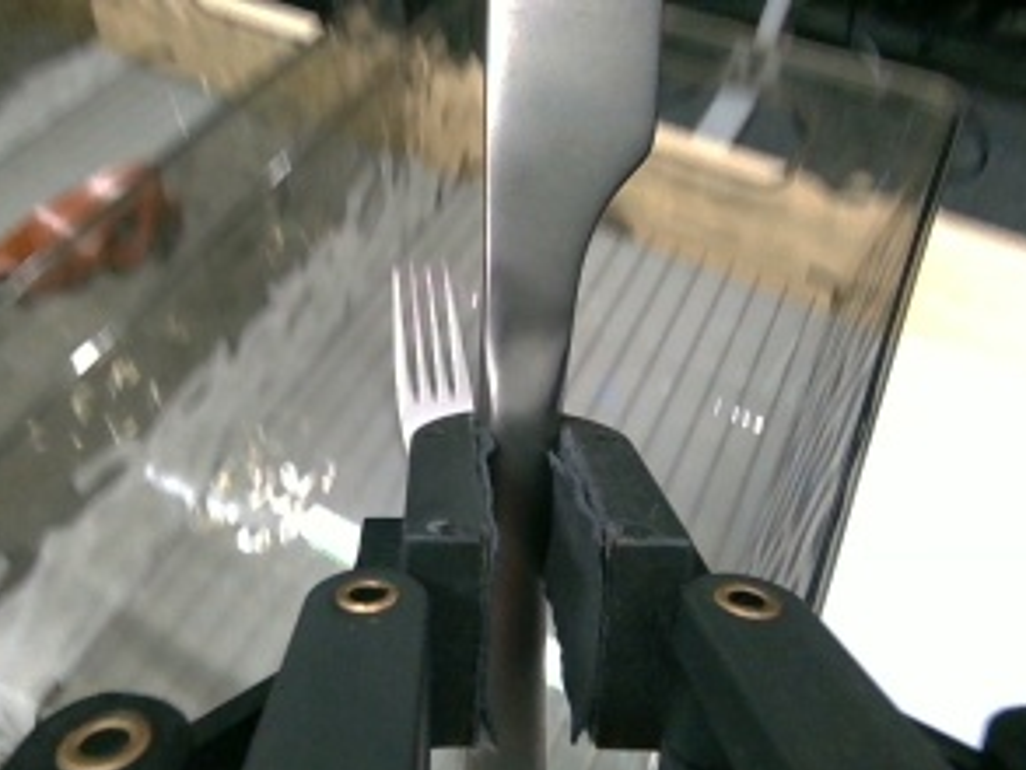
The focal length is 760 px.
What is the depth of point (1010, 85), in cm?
147.1
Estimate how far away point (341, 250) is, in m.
0.28
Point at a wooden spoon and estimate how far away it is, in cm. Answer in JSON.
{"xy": [89, 232], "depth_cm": 19.0}
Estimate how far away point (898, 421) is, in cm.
23.9
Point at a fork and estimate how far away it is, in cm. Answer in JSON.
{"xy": [435, 393], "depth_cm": 24.9}
